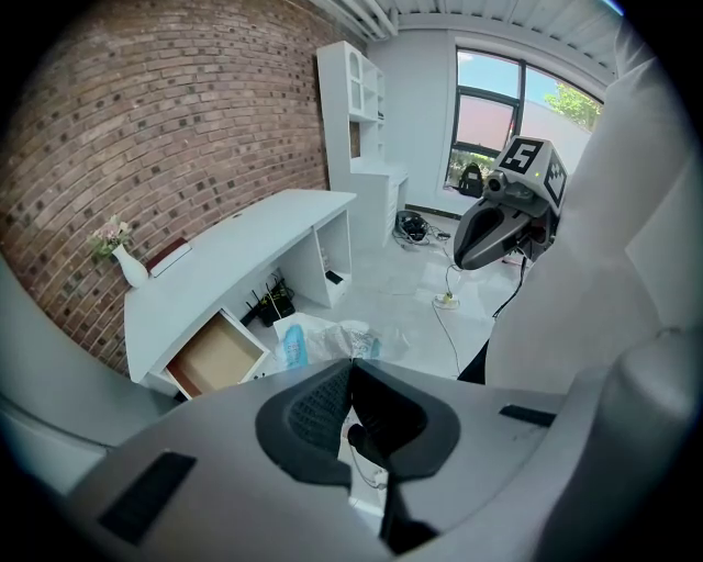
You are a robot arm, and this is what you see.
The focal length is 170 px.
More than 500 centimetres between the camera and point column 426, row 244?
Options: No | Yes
No

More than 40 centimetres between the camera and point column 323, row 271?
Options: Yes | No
Yes

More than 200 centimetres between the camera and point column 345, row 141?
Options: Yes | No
No

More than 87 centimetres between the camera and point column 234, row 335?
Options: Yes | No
No

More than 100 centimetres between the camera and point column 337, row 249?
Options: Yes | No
Yes

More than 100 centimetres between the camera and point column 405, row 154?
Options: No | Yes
Yes

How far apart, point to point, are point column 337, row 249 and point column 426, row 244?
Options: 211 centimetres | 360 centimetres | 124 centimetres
124 centimetres

